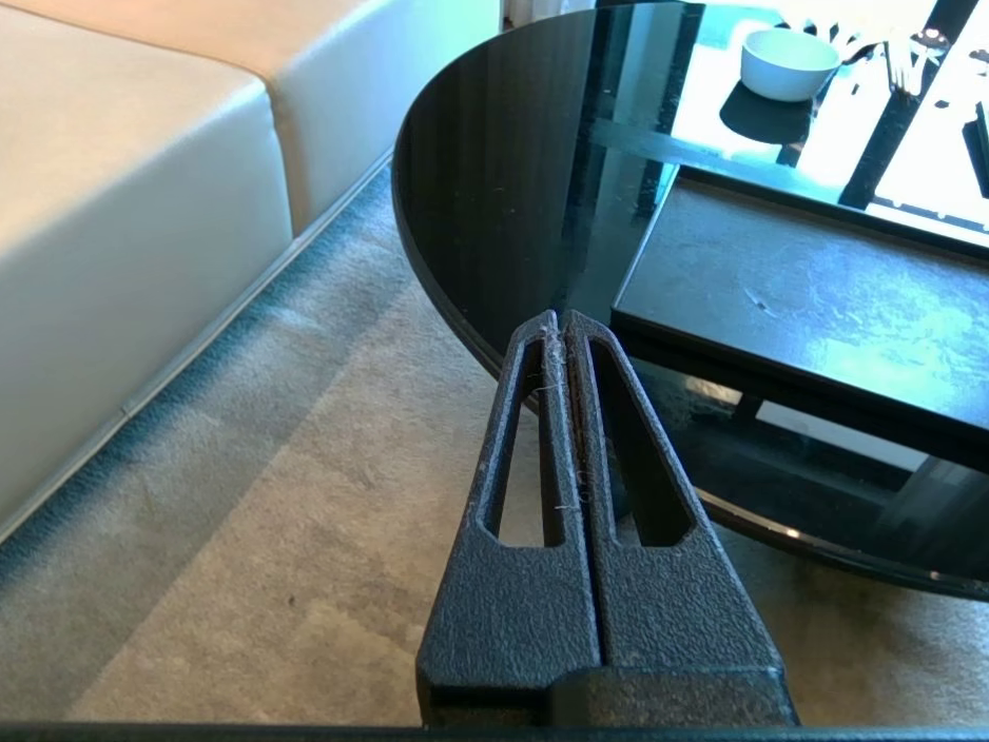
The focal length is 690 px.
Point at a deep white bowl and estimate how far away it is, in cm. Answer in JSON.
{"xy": [790, 60], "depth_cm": 86.8}
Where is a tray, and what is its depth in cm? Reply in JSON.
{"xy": [878, 324], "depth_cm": 54.8}
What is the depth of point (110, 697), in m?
0.726
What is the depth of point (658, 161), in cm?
71.4
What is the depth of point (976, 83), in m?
0.892
